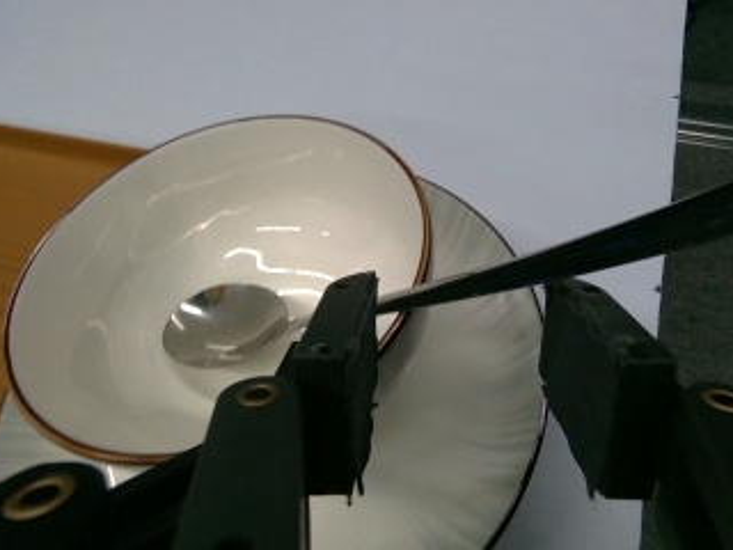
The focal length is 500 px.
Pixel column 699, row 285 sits 95.4 centimeters from the camera.
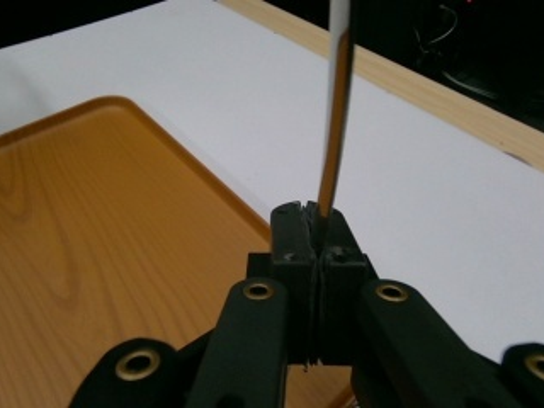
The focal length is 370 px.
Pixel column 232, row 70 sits 46.3 centimeters from the camera.
